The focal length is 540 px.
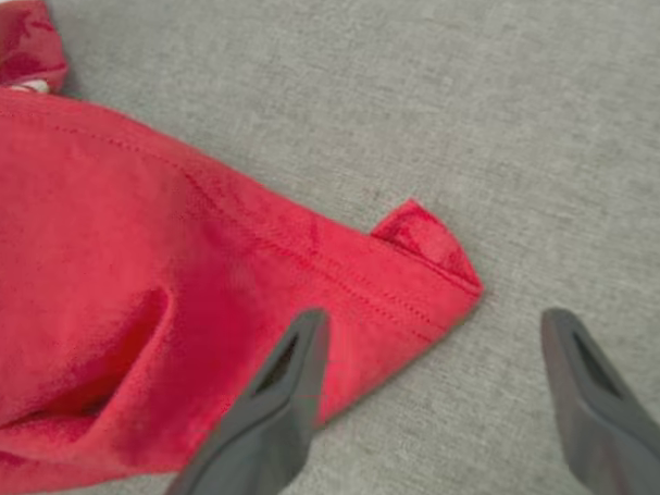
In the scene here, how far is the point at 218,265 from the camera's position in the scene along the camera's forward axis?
16.3 centimetres

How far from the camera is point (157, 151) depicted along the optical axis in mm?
173

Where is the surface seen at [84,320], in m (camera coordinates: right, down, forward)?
(-0.062, 0.019, 0.148)

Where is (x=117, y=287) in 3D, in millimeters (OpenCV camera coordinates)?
(-54, 11, 149)

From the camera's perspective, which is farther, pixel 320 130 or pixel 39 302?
pixel 320 130

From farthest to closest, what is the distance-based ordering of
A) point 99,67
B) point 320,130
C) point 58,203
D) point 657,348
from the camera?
point 99,67
point 320,130
point 58,203
point 657,348

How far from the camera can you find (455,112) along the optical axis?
181 millimetres

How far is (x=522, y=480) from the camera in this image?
0.138 meters

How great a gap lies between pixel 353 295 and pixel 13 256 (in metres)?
0.089

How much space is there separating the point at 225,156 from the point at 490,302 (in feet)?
0.355

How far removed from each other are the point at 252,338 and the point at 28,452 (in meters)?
0.065

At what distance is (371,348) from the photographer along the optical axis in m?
0.153

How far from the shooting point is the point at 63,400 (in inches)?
6.03

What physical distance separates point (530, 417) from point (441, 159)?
8.7 centimetres

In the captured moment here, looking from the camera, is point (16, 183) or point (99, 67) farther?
point (99, 67)

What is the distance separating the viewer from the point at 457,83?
18.4 centimetres

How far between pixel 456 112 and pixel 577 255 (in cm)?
6.4

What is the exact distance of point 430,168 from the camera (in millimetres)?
176

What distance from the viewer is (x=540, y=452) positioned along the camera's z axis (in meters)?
0.138

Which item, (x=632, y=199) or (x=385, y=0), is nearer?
(x=632, y=199)

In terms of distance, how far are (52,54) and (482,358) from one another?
20.8 cm

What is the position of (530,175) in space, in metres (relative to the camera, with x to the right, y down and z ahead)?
(0.064, -0.024, 0.165)

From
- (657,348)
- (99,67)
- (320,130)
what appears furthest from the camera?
(99,67)
